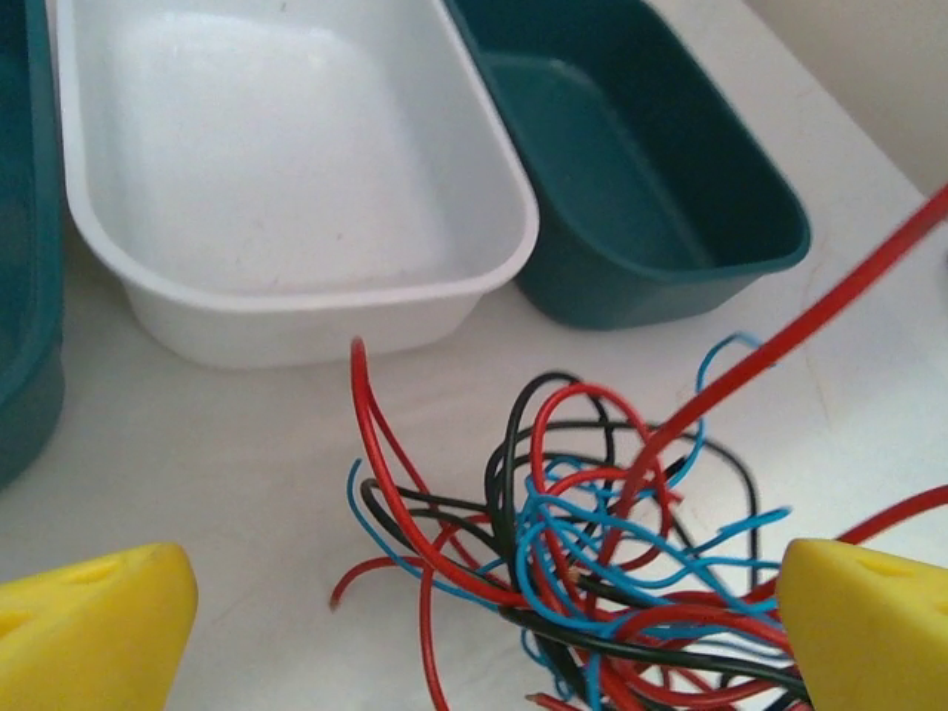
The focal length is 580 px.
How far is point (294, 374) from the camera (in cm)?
23.7
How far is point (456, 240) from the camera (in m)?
0.29
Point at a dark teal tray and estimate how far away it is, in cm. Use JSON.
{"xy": [667, 237], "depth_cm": 36.1}
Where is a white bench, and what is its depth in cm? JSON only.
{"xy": [222, 445], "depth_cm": 21.3}
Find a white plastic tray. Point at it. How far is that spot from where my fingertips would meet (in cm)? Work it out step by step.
Where the fingertips would meet: at (484, 571), depth ≈ 9.4 cm
White plastic tray: at (296, 282), depth ≈ 25.5 cm
Forward = object depth - fingertip depth = 25.5 - 9.4 = 16.1 cm
Right of the fingertips ≈ -8.0 cm
Down from the fingertips ≈ -6.7 cm
Total distance = √(forward² + right² + down²) = √(16.1² + (-8.0)² + (-6.7)²) = 19.2 cm
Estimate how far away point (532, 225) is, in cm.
23.2
